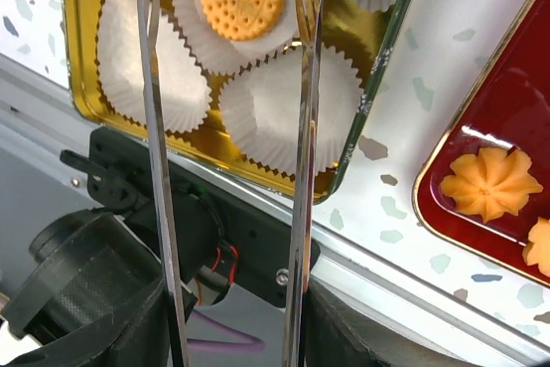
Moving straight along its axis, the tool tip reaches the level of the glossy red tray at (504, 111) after 3.5 inches.
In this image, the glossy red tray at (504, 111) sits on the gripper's right.
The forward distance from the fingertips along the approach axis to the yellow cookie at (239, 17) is 5.5 inches.
